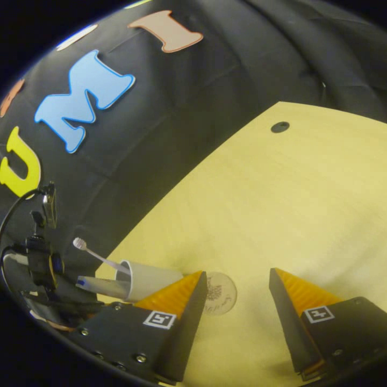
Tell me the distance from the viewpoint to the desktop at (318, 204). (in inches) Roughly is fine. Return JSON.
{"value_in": 9}
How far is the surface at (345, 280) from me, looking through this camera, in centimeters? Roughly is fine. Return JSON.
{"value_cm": 12}
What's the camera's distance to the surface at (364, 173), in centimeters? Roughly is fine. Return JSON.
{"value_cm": 18}
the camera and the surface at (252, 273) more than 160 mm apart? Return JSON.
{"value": true}
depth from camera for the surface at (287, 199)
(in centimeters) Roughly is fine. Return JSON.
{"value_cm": 27}
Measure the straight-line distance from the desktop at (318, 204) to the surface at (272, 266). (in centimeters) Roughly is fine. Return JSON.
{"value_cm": 13}
